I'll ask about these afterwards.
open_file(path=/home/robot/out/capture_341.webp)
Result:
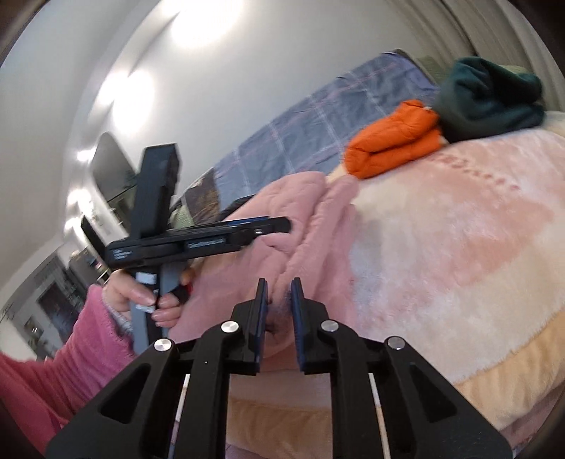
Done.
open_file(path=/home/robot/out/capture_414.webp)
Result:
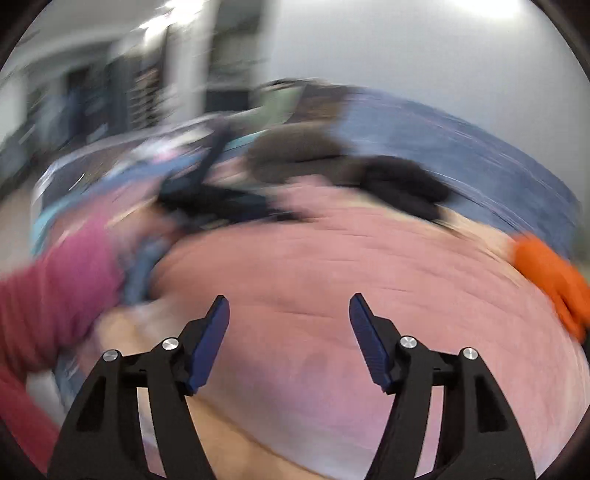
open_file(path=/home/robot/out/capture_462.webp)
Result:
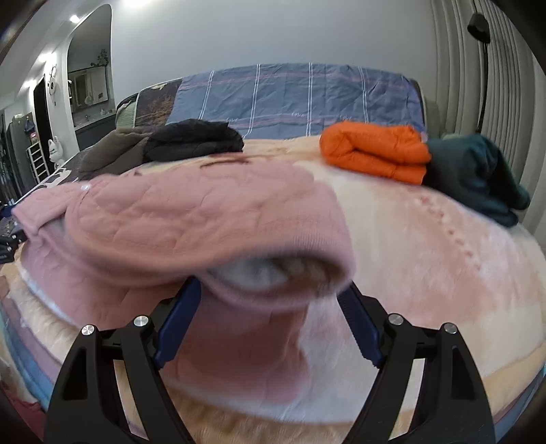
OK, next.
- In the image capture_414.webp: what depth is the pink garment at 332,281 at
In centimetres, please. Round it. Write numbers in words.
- Twenty-two centimetres.
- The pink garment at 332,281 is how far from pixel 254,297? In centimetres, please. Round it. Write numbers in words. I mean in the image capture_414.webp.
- Eight centimetres.
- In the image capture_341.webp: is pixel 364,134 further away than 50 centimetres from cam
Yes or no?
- No.
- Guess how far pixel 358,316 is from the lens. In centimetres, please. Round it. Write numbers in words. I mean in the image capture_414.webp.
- Ten centimetres.
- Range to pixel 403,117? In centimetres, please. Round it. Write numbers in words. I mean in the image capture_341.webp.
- Thirty-three centimetres.
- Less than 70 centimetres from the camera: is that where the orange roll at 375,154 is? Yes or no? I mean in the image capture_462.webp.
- Yes.
